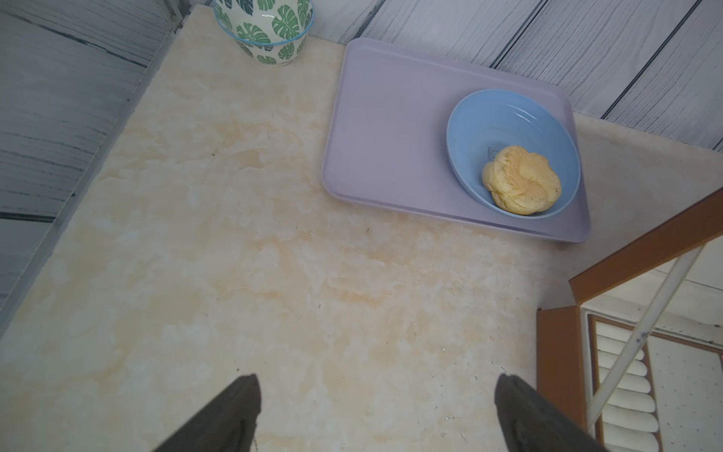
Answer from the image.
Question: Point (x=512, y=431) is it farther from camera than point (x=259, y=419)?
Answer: No.

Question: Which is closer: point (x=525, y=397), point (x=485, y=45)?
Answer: Of point (x=485, y=45) and point (x=525, y=397), the one nearer the lens is point (x=525, y=397).

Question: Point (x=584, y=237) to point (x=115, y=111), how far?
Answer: The actual distance between point (x=584, y=237) and point (x=115, y=111) is close to 64.3 centimeters.

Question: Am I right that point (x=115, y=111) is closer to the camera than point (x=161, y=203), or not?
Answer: No.

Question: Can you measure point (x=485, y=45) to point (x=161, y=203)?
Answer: The distance from point (x=485, y=45) to point (x=161, y=203) is 48.7 centimeters.

